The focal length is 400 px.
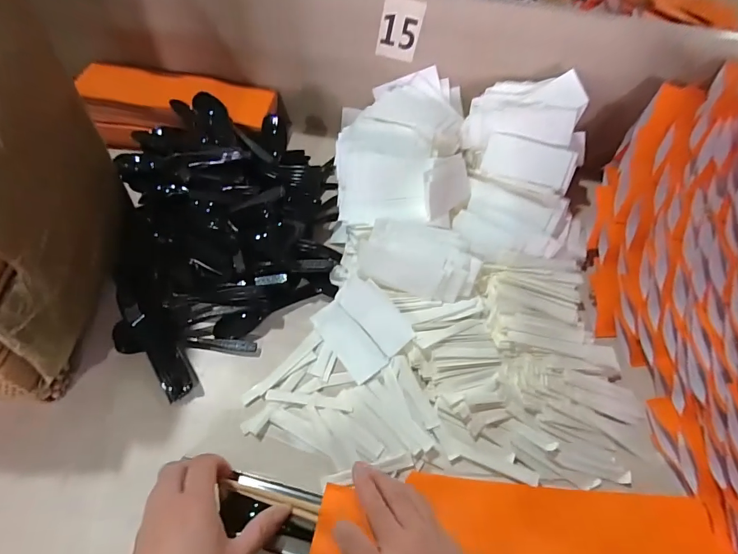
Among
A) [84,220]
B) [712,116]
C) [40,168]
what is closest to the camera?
[40,168]

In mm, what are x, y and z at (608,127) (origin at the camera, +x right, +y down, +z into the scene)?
(322, -201, 559)

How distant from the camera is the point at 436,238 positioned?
1.532 feet

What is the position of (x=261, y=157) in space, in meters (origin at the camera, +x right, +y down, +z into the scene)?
(-0.137, -0.150, 0.500)

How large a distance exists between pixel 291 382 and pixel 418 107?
399 mm

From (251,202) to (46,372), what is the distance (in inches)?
10.03

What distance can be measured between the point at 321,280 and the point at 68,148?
28.1 cm

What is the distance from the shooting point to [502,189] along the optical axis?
520 mm

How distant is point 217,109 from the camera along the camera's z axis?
53.0 cm

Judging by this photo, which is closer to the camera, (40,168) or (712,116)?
(40,168)

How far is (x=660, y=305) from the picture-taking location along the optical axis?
0.47 metres

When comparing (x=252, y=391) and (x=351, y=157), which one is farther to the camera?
(x=351, y=157)

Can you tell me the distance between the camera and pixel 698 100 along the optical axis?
0.48m

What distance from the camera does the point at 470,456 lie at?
1.316ft

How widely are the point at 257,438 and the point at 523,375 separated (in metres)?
0.29

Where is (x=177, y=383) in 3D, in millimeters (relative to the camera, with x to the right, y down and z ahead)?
(-203, 113, 408)

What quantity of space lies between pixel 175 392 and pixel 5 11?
347mm

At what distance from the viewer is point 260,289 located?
0.45m

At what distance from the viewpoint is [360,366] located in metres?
0.44

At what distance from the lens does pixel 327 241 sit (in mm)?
527

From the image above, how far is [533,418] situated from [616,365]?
0.13 meters

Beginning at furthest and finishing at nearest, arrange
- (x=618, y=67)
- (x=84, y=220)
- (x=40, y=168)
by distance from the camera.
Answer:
(x=618, y=67) → (x=84, y=220) → (x=40, y=168)

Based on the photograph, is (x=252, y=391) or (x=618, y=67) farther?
(x=618, y=67)
